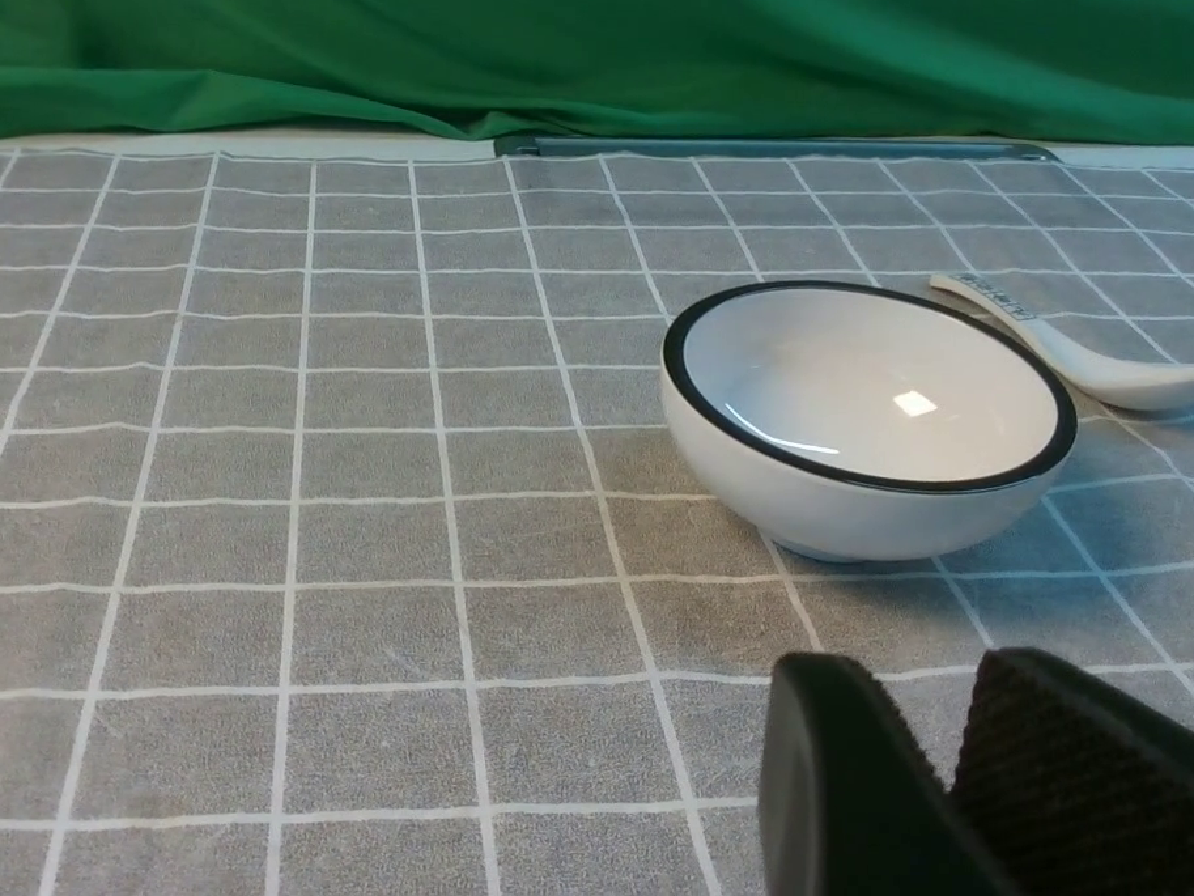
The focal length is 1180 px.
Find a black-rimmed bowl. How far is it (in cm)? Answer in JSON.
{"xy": [863, 425], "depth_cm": 36.4}
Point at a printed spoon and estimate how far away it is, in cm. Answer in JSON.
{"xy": [1114, 378], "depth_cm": 42.3}
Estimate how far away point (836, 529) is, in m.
0.31
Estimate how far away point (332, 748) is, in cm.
28.9
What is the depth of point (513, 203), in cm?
55.5
